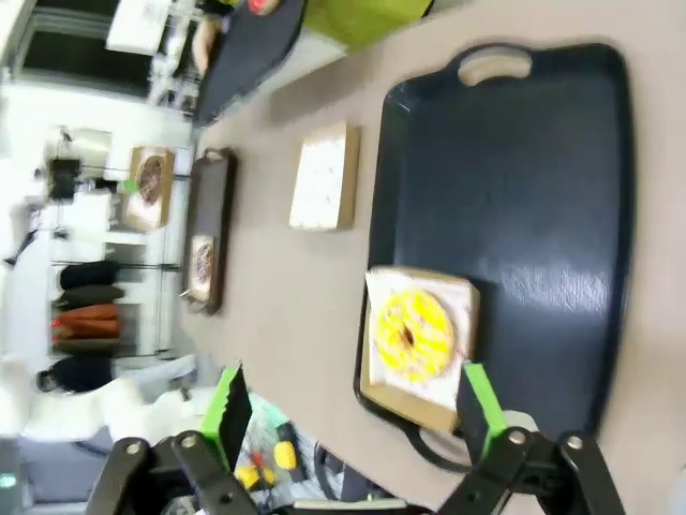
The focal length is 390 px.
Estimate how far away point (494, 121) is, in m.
0.352
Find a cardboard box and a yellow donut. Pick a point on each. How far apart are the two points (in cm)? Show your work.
Cardboard box: at (146, 209), depth ≈ 61.9 cm
Yellow donut: at (415, 333), depth ≈ 37.7 cm
Gap in the image plane ≈ 45.1 cm
Depth gap = 61.9 - 37.7 = 24.2 cm
Distance = √(gap in the image plane² + depth gap²) = √(45.1² + 24.2²) = 51.2 cm
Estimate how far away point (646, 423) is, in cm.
22.9
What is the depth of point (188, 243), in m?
1.037
